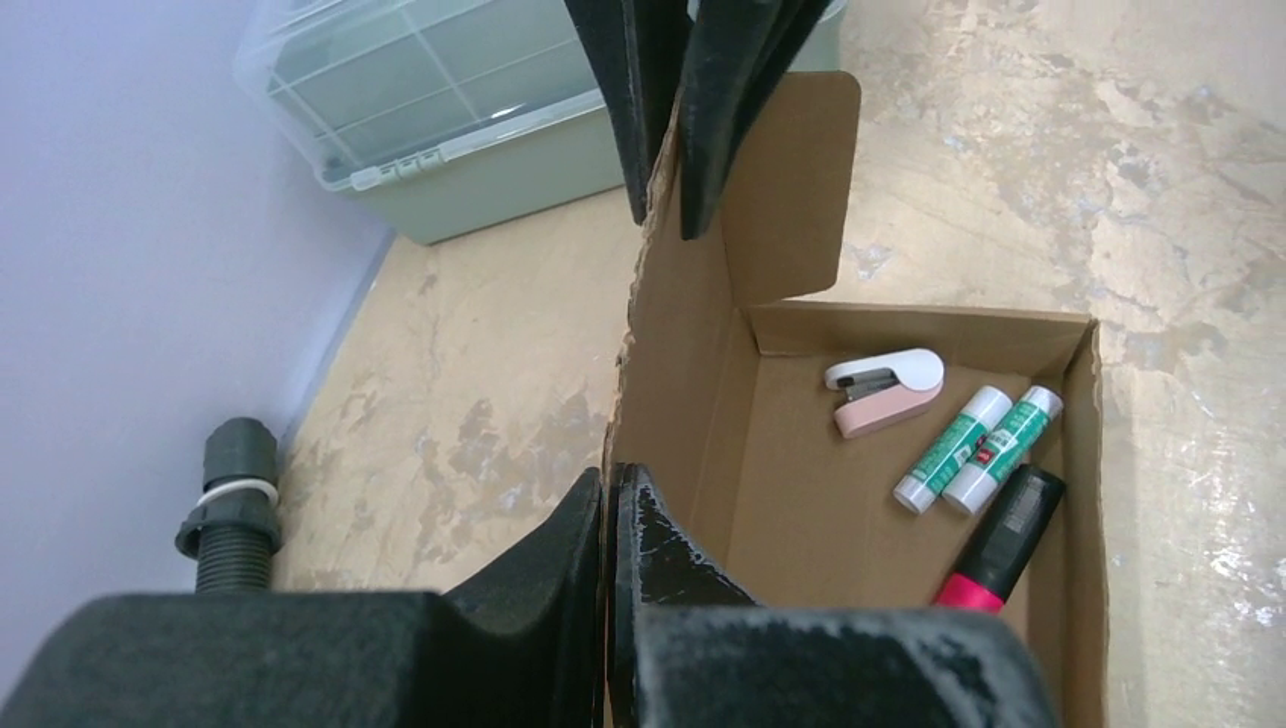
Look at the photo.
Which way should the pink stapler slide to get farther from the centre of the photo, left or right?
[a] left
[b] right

[b] right

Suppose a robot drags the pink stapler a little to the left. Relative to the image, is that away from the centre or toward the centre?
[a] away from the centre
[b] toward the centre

[b] toward the centre

